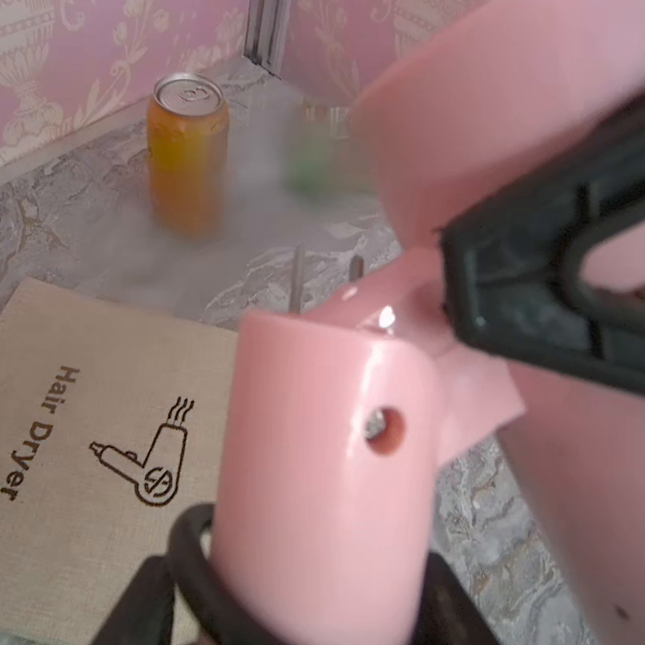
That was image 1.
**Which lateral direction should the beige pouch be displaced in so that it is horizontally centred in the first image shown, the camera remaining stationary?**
right

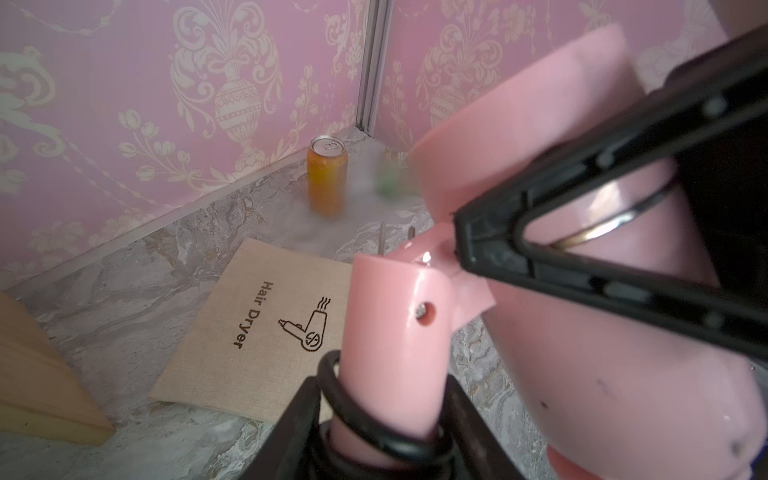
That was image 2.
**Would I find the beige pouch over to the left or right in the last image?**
left

